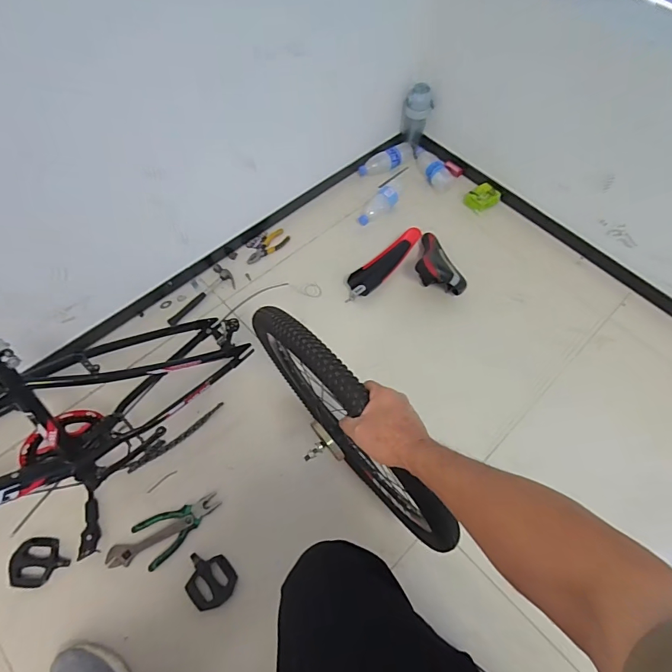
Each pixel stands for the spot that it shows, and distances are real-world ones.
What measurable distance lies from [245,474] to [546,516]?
2.630 feet

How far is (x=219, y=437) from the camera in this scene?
1.04 metres

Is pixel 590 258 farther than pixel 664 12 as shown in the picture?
Yes

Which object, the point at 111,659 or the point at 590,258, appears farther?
the point at 590,258

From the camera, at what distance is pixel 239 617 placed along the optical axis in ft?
2.83

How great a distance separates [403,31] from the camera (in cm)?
124.9

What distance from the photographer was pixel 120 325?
114.8 centimetres

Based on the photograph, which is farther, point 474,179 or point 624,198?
point 474,179

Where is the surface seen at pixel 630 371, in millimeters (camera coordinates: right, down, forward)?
(837, 100, 1198)

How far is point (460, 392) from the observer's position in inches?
47.47

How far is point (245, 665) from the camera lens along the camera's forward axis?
821 millimetres

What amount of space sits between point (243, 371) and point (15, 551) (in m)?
0.61

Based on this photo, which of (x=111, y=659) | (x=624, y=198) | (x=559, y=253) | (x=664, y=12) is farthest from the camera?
(x=559, y=253)

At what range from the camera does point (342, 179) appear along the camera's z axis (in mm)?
1407

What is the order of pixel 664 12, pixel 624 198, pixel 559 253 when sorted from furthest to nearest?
pixel 559 253 > pixel 624 198 > pixel 664 12

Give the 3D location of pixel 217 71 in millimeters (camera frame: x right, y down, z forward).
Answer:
(-270, -605, 962)

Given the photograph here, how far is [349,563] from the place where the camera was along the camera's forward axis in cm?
50.8

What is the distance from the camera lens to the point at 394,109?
4.531ft

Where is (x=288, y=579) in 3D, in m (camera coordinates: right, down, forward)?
(-0.056, 0.289, 0.500)

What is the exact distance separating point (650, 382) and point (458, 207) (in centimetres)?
76.1

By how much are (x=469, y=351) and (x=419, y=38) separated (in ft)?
3.14

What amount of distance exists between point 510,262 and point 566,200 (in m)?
0.27

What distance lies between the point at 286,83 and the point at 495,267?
0.78 metres
